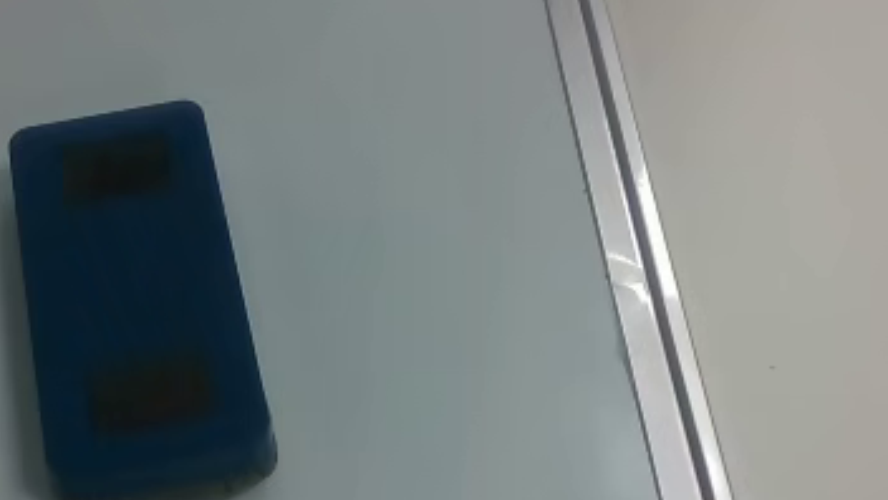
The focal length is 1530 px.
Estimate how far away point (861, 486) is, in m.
0.394
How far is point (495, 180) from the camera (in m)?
0.455
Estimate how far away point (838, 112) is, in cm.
47.3
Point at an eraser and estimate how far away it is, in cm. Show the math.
Pixel: (137, 301)
Endpoints: (29, 330), (240, 292)
Apparent size = √((240 − 29)² + (330 − 292)²) = 214 px
Actual size ≈ 5.5 cm
Depth = focal length × actual size ÷ apparent size = 1530 × 5.5 ÷ 214 = 39.3 cm
